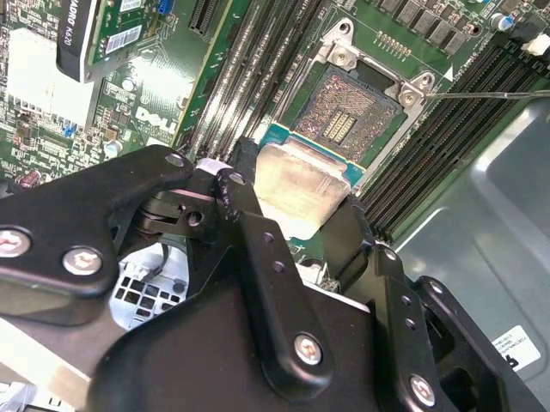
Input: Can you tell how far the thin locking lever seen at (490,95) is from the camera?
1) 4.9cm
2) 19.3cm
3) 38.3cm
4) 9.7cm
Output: 2
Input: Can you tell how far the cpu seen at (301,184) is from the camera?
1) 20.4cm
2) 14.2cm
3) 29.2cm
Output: 2
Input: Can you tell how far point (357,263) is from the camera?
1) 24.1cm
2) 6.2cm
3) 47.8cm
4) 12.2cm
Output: 4
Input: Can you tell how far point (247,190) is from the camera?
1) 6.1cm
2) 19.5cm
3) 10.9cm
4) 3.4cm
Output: 3
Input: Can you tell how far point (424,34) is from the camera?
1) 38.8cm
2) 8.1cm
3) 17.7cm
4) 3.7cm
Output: 3
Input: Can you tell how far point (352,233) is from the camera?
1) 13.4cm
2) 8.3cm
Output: 1
